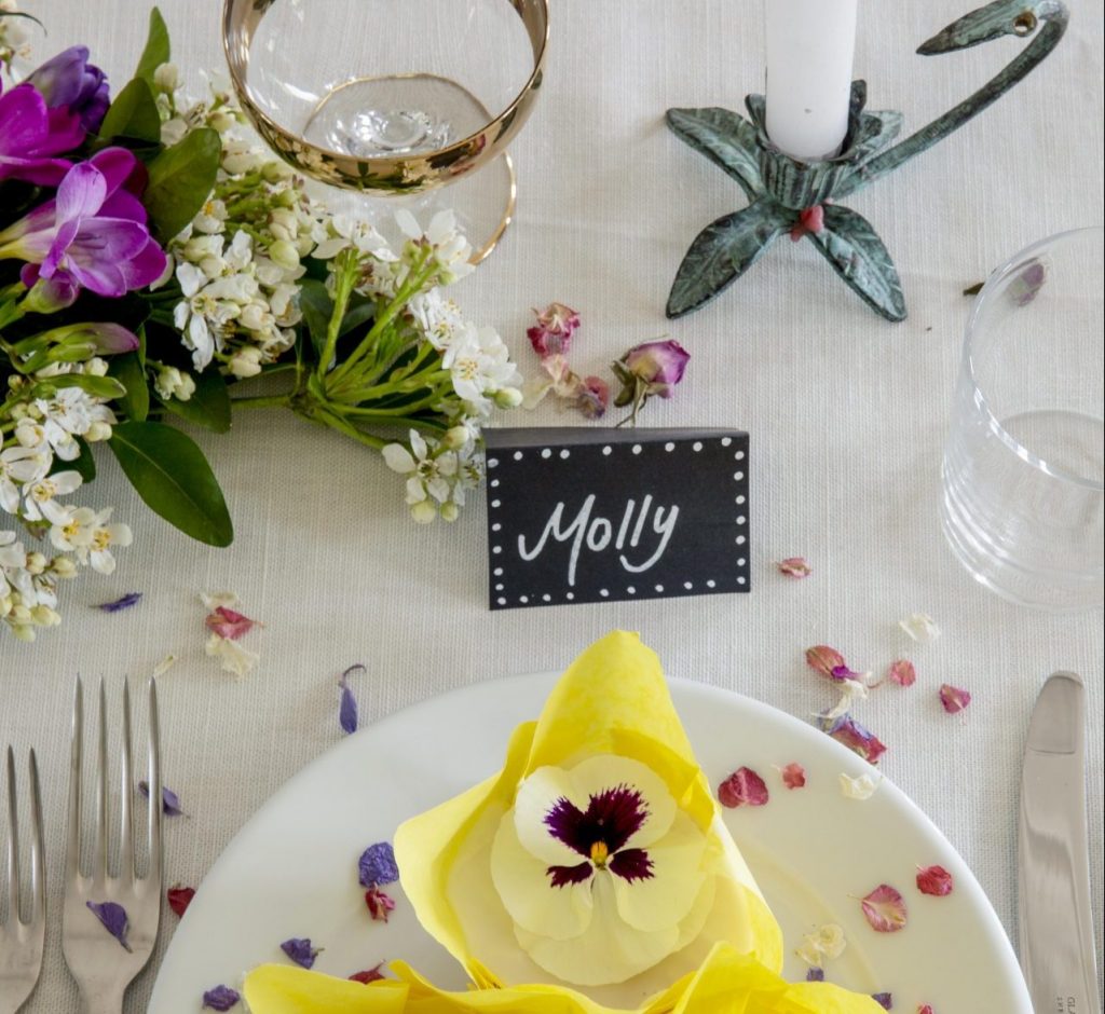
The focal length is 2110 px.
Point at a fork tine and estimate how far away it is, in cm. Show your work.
Pixel: (74, 786)
Opposite edges: (72, 881), (79, 676)
Size in pixels = √((79 - 72)² + (881 - 676)²) = 205 px
True size ≈ 6.3 cm
Depth = focal length × true size / size in pixels = 2110 × 6.3 / 205 = 64.8 cm
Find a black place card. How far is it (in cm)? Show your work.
Pixel: (614, 514)
Opposite edges: (489, 520), (747, 509)
Size in pixels = √((747 - 489)² + (520 - 509)²) = 258 px
True size ≈ 8.4 cm
Depth = focal length × true size / size in pixels = 2110 × 8.4 / 258 = 68.7 cm
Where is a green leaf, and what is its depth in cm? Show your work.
Pixel: (174, 479)
Opposite edges: (123, 423), (230, 543)
Size in pixels = √((230 - 123)² + (543 - 423)²) = 161 px
True size ≈ 5.2 cm
Depth = focal length × true size / size in pixels = 2110 × 5.2 / 161 = 68.1 cm
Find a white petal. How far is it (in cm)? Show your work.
Pixel: (537, 889)
Opposite edges: (492, 843), (580, 933)
Size in pixels = √((580 - 492)² + (933 - 843)²) = 126 px
True size ≈ 3.5 cm
Depth = focal length × true size / size in pixels = 2110 × 3.5 / 126 = 58.6 cm
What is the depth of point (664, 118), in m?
0.783
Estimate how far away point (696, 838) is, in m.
0.586
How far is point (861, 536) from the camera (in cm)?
71.1
